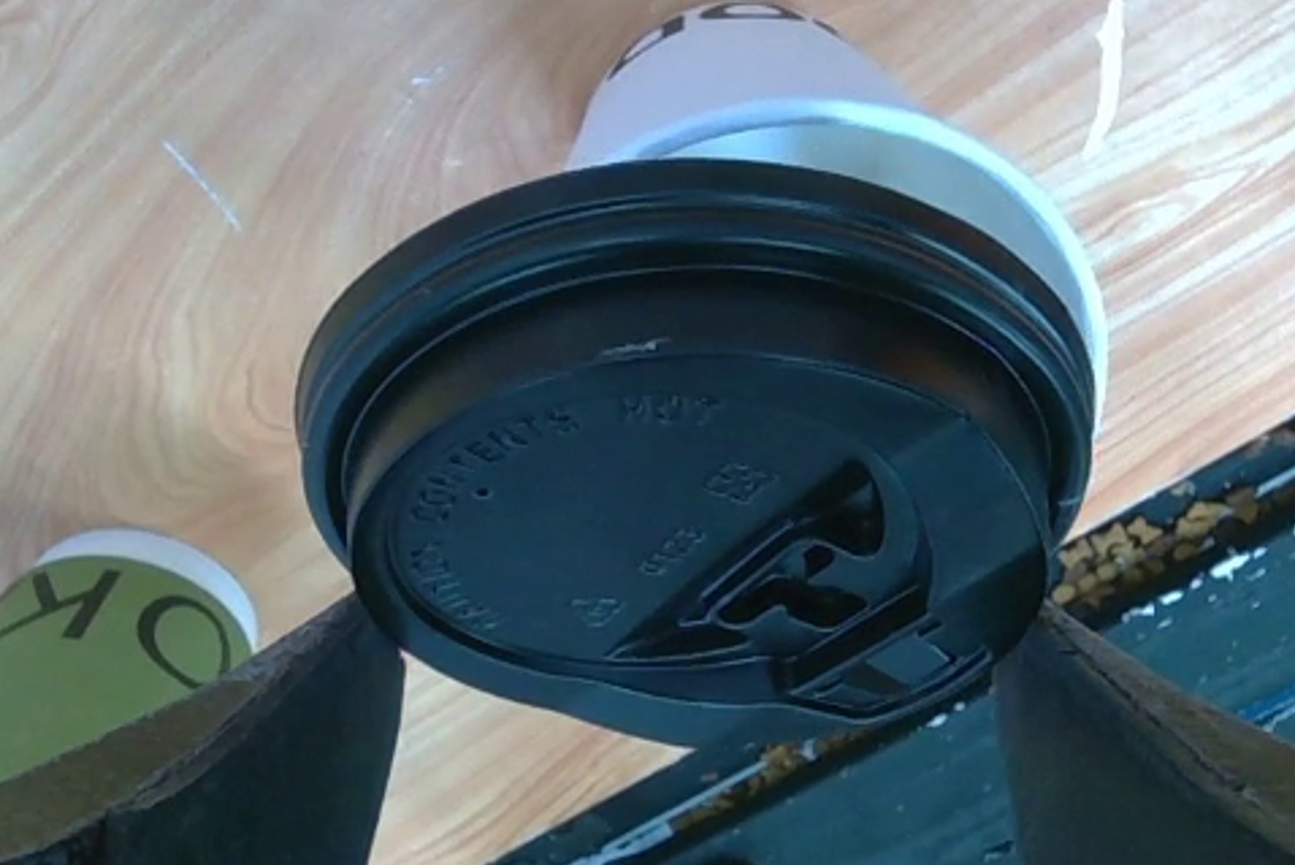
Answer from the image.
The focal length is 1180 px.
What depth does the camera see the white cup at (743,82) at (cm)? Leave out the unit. 16.3
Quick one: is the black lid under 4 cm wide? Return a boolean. false
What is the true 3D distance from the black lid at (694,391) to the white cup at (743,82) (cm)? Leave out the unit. 7.5
